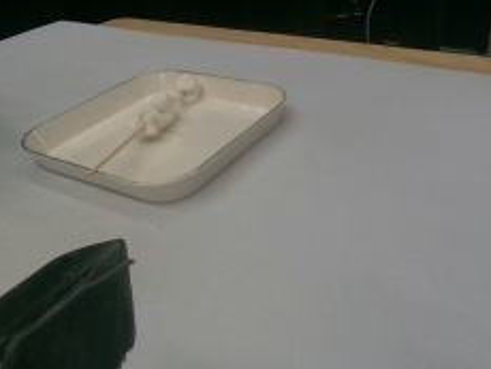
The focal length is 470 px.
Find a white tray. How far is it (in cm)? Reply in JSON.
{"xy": [163, 167], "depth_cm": 31.0}
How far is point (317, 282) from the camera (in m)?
0.221
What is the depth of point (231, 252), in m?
0.242
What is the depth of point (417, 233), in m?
0.245
